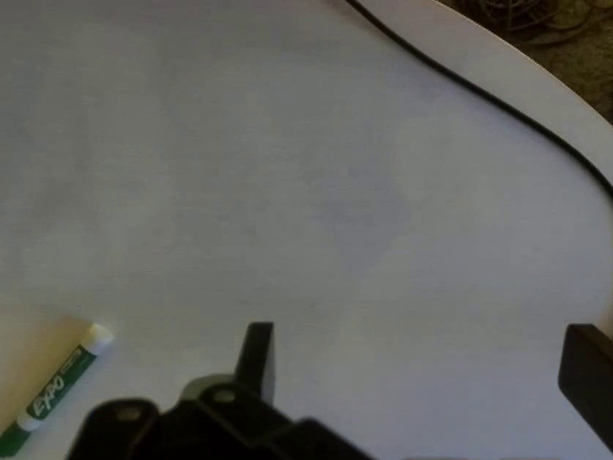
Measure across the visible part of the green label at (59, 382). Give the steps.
Actual span ≈ 6.4 cm
Edge pixels: (32, 416), (87, 350)
Span in pixels = √((87 - 32)² + (416 - 350)²) = 86 px
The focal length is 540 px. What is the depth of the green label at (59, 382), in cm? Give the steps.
Depth = focal length · actual span / span in pixels = 540 · 6.4 / 86 = 40.2 cm
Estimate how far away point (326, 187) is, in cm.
43.9
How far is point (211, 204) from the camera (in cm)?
42.9
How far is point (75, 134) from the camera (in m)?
0.41
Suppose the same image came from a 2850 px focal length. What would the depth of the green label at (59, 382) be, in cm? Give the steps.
Depth = focal length · actual span / span in pixels = 2850 · 6.4 / 86 = 212.1 cm
